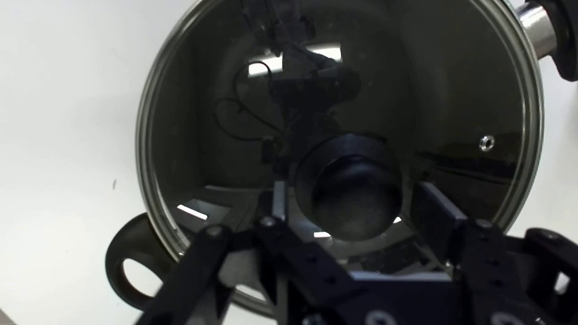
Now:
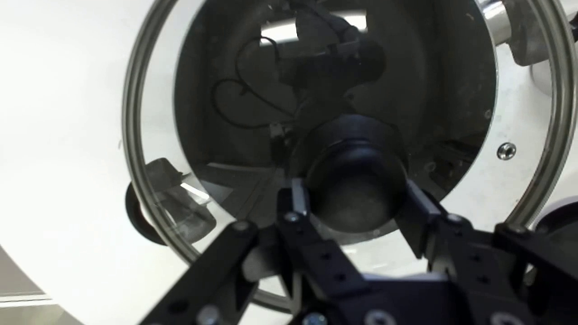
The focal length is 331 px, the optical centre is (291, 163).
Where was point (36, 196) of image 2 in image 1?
[20, 241]
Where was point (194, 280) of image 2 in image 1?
on the gripper
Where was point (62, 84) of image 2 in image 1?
[42, 121]
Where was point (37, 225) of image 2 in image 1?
[23, 272]
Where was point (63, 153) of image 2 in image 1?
[48, 195]
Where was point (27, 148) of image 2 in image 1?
[8, 191]
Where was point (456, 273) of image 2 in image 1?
on the gripper
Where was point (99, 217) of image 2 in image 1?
[90, 262]
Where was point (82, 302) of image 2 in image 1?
out of view
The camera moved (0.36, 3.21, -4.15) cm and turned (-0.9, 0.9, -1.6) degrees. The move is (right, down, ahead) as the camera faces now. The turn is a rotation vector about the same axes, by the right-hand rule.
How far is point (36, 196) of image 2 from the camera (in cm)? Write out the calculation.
In image 1: (20, 241)
Lens distortion: small
Without the rotation = (20, 241) rotated by (0.9, -0.9, 1.6) degrees = (10, 229)
Disparity in y = 229 − 196 = 33 px
Pixels from centre = 229 − 163 = 66 px
Depth = (focal length × move down − pixels from centre × move ahead) / disparity = (331 × 3.21 − 66 × (-4.15)) / 33 = (1062.51 − (-273.9)) / 33 = 1336.41 / 33 = 40.5 cm
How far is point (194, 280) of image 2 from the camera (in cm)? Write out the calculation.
In image 1: it moves with the camera, so can't triangulate
Depth ≈ 9.2 cm
